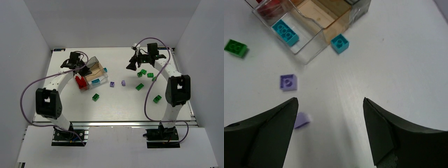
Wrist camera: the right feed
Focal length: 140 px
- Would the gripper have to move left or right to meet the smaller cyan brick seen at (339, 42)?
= right
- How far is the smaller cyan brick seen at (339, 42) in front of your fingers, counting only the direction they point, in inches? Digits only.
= 8
